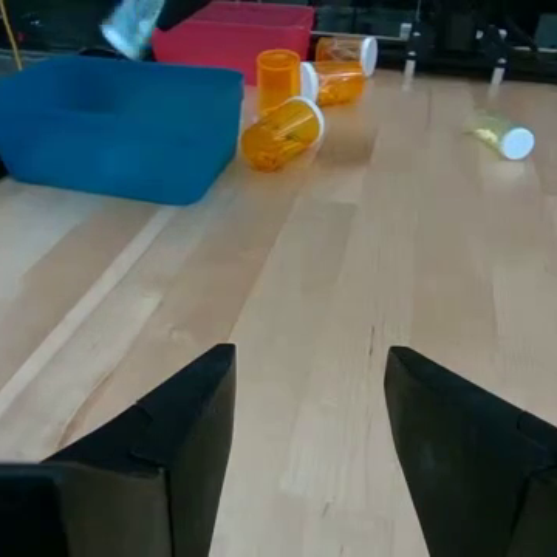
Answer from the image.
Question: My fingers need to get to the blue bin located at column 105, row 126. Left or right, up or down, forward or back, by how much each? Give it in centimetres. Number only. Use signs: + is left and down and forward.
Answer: 12.3, -4.0, 26.5

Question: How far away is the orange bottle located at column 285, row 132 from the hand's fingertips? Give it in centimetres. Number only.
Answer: 34.1

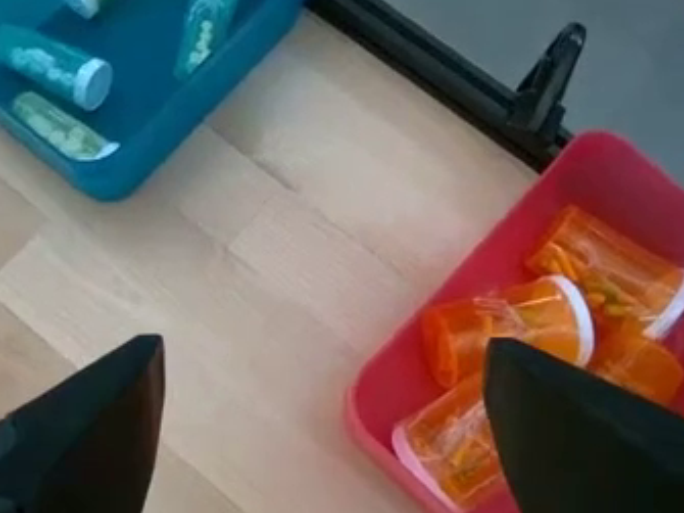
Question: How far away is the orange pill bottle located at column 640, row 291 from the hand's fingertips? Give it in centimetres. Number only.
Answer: 26.9

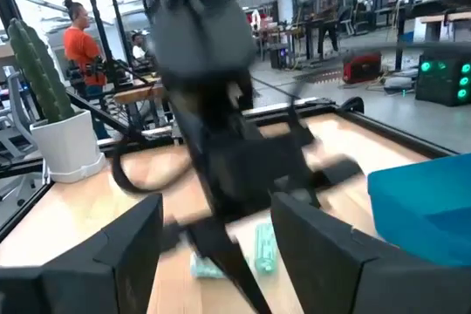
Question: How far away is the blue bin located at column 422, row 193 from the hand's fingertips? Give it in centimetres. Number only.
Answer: 34.2

